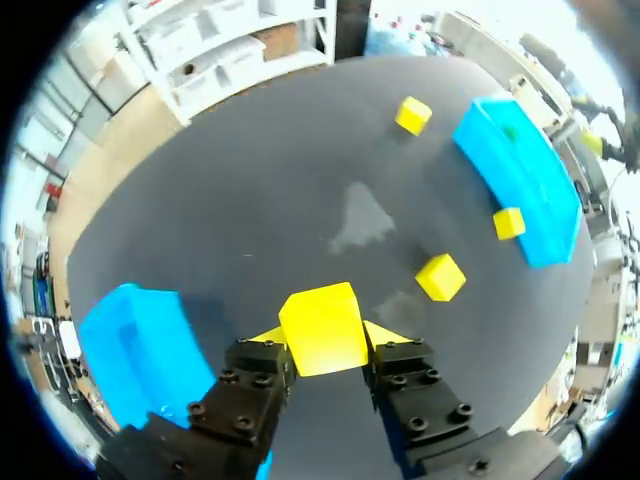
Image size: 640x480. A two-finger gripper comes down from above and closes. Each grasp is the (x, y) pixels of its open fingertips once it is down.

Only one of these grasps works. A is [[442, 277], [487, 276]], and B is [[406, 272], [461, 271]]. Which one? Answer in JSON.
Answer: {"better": "B", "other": "finger_hits_object"}

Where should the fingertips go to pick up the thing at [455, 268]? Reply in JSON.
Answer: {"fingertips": [[415, 253], [453, 303]]}

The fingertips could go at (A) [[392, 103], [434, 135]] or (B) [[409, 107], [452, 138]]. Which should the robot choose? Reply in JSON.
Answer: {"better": "A", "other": "slips"}

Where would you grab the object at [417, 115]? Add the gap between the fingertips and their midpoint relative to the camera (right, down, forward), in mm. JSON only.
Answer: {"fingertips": [[393, 109], [430, 132]], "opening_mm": 56, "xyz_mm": [107, -161, 223]}

